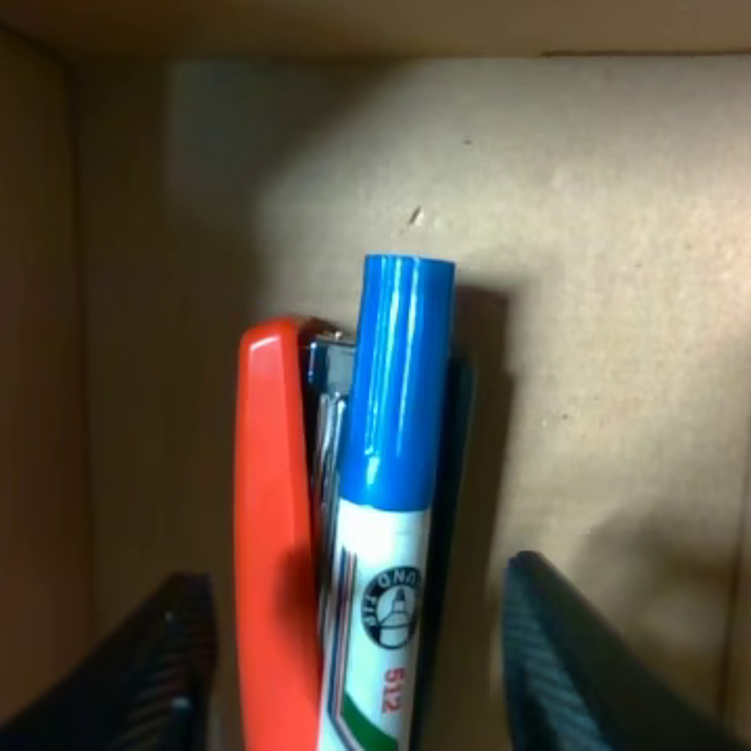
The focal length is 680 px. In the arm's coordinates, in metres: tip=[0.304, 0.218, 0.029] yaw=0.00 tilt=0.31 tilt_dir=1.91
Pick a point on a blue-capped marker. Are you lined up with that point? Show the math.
Blue-capped marker: pixel (395, 403)
Spot straight below the gripper: (356, 589)
Gap right in the picture ≈ 0.005 m
Gap up in the picture ≈ 0.029 m
Picture right, in the arm's axes = (cos(yaw), sin(yaw)) = (cos(0.00), sin(0.00)) = (1.000, 0.000)
Picture up, in the arm's axes = (-sin(yaw), cos(yaw)) = (0.000, 1.000)
Move = gap right × picture right + gap up × picture up = 0.005 × (1.000, 0.000) + 0.029 × (0.000, 1.000) = (0.005, 0.029) m
Target = tip + move = (0.304, 0.218) + (0.005, 0.029) = (0.309, 0.247) m
Distance to move = √(0.005² + 0.029²) = 0.029 m
Lined up (within 0.02 m)? 0.029 ≥ 0.02, so no
